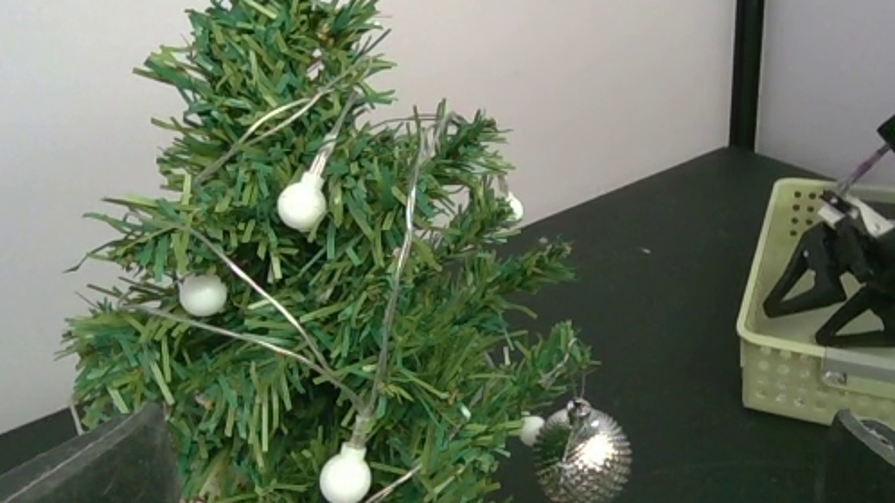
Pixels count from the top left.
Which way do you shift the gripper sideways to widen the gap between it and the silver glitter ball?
Left

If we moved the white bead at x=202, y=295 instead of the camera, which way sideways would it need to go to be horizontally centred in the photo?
Right

